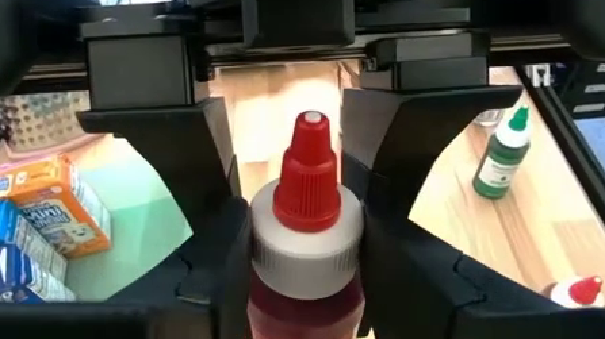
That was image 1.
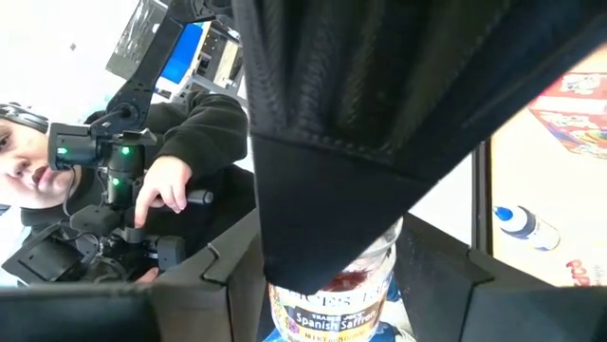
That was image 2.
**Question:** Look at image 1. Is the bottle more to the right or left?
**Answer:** right

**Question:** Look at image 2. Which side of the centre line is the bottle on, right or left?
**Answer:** right

